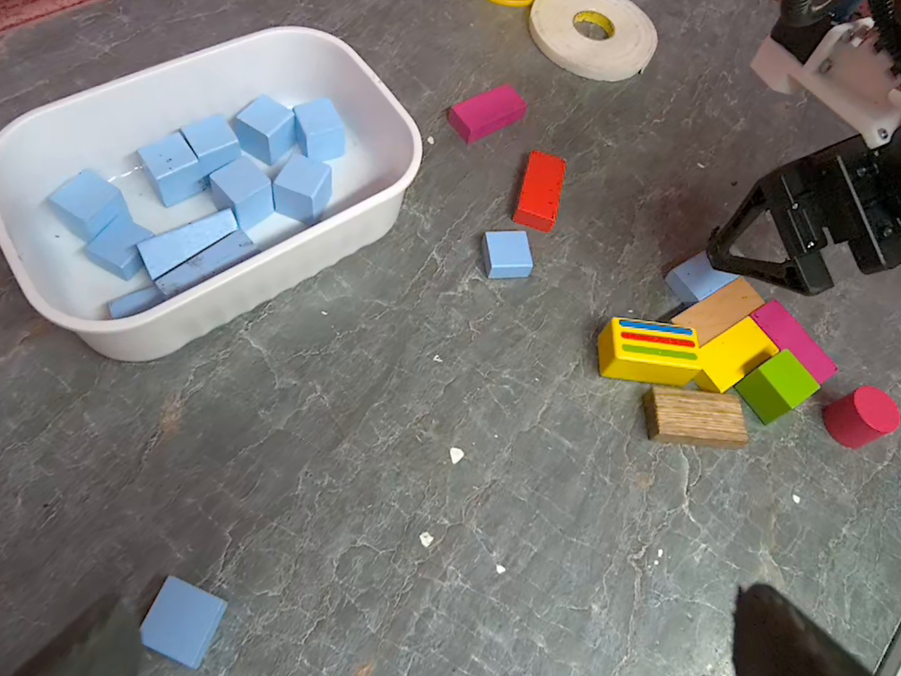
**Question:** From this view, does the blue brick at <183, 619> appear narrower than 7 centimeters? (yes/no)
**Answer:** Yes.

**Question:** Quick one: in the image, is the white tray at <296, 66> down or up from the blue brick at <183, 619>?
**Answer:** Up.

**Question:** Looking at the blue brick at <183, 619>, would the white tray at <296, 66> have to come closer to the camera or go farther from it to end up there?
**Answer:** Closer.

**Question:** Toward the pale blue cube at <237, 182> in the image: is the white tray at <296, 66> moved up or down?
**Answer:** Down.

